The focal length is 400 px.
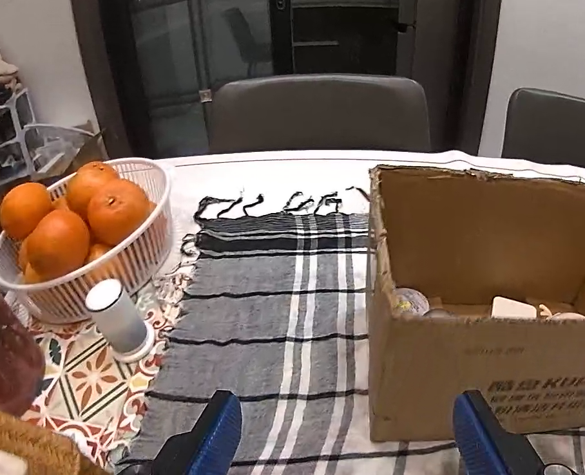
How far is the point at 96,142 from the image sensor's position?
1.539m

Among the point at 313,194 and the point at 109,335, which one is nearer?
the point at 109,335

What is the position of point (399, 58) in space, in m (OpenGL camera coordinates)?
(0.417, 0.766, -1.508)

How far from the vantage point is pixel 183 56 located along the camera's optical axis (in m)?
1.458

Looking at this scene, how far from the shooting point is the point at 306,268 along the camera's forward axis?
1.390 feet

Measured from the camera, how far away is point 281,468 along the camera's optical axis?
257 mm

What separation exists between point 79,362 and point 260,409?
0.206m

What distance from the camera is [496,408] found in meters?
0.217

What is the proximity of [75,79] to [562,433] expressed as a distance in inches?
72.37

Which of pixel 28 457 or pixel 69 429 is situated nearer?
pixel 28 457

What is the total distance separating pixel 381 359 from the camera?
200 mm

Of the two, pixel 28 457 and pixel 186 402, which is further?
pixel 186 402

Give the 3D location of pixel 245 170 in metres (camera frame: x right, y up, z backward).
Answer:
(-0.075, 0.105, -0.614)

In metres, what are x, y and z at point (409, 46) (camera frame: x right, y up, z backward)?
(0.447, 0.805, -1.453)

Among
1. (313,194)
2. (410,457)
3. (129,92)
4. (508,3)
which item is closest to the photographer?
(410,457)

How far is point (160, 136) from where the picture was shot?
1.707 m

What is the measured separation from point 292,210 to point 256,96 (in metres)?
0.255

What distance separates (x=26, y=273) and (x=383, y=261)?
384mm

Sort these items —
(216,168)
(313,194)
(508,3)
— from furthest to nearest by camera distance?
(508,3), (216,168), (313,194)

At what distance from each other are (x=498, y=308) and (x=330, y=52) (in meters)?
3.198

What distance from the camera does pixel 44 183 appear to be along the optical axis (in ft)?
4.622

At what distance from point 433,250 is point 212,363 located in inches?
8.55

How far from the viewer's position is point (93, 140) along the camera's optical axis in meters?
1.521
